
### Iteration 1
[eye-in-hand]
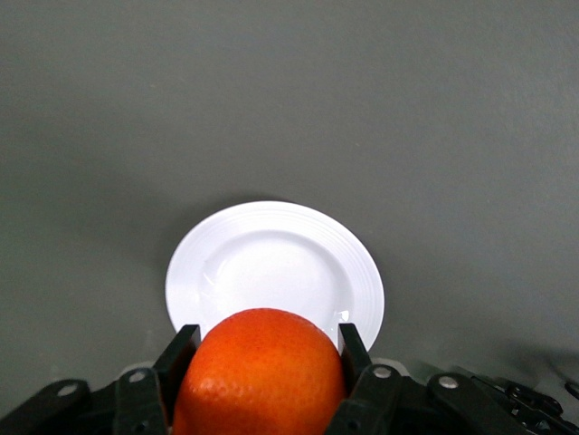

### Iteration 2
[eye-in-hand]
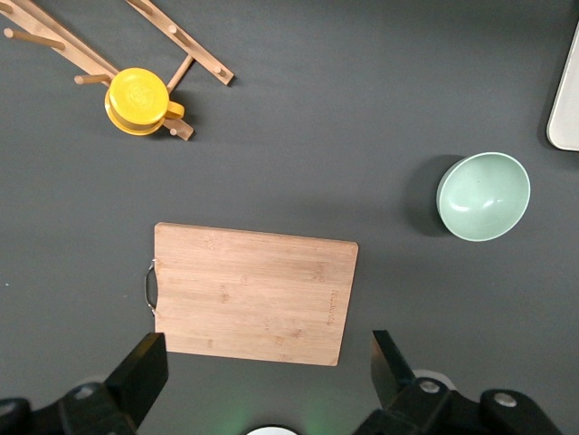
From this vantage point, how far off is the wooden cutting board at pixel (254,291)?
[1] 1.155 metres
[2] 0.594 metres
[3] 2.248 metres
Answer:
2
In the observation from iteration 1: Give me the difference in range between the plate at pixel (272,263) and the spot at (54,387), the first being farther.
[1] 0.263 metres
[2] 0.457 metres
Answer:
1
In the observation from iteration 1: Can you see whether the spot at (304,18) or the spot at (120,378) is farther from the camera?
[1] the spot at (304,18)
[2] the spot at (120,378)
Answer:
1
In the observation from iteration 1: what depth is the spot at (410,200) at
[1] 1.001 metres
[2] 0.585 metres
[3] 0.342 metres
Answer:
3
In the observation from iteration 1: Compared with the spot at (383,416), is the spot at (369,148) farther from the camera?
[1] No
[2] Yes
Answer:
2
